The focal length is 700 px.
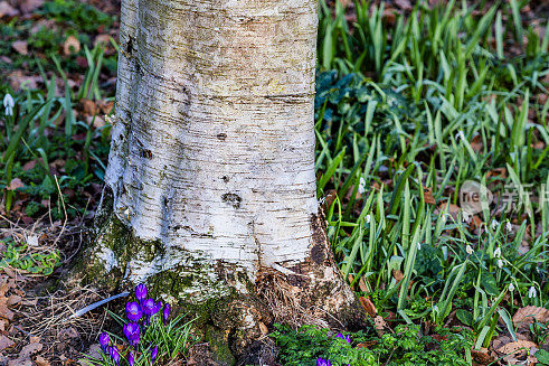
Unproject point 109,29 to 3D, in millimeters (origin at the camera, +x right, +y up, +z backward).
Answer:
(-1048, 969, -4445)

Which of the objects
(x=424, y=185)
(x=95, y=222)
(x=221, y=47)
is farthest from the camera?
(x=424, y=185)

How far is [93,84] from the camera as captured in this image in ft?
11.6

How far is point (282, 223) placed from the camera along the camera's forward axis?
7.42 ft

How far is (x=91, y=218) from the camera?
2.83 m

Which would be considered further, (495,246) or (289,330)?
(495,246)

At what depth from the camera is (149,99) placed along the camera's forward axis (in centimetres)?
222

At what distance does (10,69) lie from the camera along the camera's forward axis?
389 centimetres

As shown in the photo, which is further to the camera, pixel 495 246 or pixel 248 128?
pixel 495 246

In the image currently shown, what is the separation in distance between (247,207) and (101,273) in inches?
23.9

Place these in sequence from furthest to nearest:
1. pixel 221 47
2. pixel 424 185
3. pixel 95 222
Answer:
pixel 424 185
pixel 95 222
pixel 221 47

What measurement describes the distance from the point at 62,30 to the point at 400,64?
6.88 feet

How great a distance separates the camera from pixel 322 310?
7.74 ft

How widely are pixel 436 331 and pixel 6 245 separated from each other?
5.35ft

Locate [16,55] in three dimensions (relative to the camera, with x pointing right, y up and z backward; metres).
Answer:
(-1.50, 0.74, -4.05)

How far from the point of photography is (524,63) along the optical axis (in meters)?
3.95

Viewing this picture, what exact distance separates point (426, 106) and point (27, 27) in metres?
2.53

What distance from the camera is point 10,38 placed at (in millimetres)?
4210

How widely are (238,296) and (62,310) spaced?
63cm

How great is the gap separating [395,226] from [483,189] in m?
0.49

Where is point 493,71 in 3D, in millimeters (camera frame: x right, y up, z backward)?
(1169, 596, -3789)

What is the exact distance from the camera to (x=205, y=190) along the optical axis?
7.22ft

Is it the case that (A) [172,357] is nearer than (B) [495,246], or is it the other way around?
(A) [172,357]
